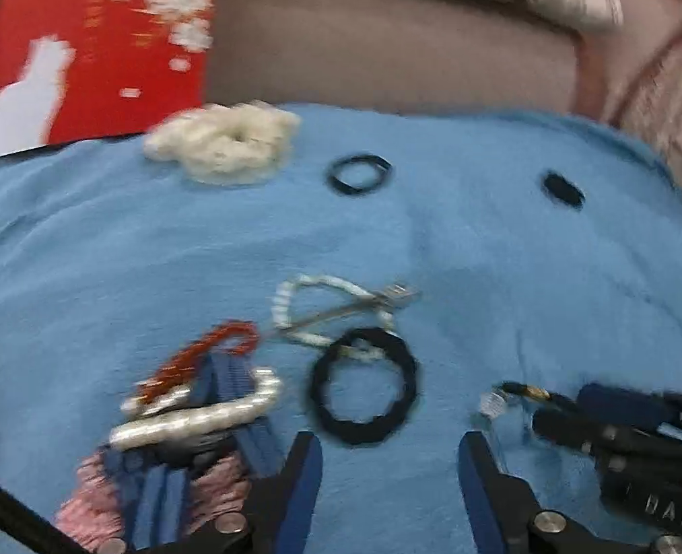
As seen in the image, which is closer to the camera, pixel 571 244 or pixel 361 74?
pixel 571 244

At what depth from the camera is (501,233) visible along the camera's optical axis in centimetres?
30.5

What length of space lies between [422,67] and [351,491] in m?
0.497

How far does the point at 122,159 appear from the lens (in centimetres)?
32.2

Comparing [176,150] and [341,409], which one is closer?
[341,409]

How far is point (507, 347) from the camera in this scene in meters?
0.223

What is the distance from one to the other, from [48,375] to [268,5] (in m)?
0.431

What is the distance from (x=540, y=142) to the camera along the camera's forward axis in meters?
0.480

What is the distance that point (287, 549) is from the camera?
2.79 inches

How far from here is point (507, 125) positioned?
1.670ft

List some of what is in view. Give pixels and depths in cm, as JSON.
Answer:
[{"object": "black scrunchie", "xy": [363, 385], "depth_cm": 19.6}, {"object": "blue striped bow", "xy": [159, 485], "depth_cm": 12.2}]

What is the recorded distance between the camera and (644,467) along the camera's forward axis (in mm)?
107

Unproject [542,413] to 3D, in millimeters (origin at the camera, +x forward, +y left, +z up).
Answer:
(175, -97, -65)

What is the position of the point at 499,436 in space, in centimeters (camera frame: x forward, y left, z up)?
(18.2, -7.8, -7.8)

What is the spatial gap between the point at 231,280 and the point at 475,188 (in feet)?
0.768

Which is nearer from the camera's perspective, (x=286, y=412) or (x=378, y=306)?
(x=286, y=412)

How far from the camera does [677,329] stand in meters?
0.257

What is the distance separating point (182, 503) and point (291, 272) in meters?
0.147
